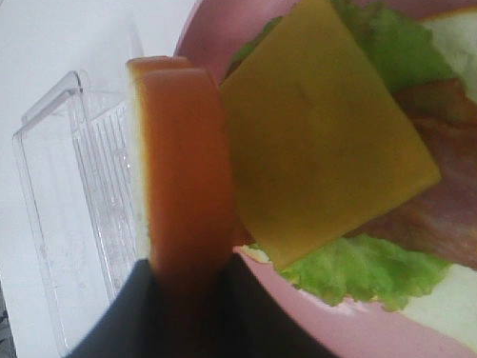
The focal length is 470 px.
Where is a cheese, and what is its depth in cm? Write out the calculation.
Location: (327, 155)
Endpoints: (249, 56), (360, 223)
Size in the image = √((360 − 249)² + (223 − 56)²) = 201 px
Actual size ≈ 7.6 cm
Distance from the camera = focal length × actual size / size in the image = 470 × 7.6 / 201 = 17.8 cm
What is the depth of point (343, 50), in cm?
16.0
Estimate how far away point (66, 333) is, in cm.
40.1
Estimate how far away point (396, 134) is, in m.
0.15
